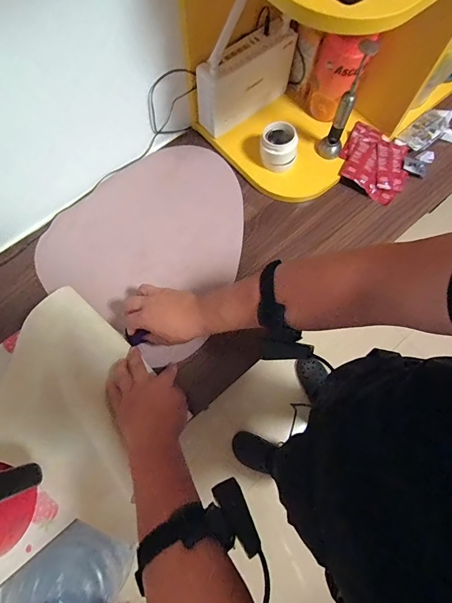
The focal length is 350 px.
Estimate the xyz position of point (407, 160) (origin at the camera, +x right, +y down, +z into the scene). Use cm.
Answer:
(36.4, -28.2, 70.1)

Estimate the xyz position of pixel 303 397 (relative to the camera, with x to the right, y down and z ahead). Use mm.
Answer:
(300, 371, 1351)

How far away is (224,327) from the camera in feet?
1.585

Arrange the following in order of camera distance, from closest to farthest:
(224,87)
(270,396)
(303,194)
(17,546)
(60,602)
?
(17,546), (224,87), (303,194), (60,602), (270,396)

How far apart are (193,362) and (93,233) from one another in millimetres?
305

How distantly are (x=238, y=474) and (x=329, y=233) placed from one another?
102.7 cm

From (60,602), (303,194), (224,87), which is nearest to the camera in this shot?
(224,87)

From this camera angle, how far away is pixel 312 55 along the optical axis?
2.127 feet

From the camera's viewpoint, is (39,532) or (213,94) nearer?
(39,532)

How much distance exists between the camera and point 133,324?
1.762 ft

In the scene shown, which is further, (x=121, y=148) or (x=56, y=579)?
(x=56, y=579)

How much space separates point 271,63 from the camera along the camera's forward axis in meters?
0.635

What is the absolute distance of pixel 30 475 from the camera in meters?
0.427

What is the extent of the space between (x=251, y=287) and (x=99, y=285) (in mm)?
322

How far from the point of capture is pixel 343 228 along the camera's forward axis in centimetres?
67.9

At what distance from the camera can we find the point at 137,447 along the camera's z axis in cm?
43.4

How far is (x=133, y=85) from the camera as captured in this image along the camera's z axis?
2.046ft

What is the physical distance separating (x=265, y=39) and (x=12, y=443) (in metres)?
0.777

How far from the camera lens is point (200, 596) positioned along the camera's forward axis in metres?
0.289

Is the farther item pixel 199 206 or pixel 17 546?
pixel 199 206

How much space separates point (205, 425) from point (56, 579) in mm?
612

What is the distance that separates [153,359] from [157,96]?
46.1cm

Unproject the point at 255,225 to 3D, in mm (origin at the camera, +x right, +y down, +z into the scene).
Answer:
(56, -146, 672)
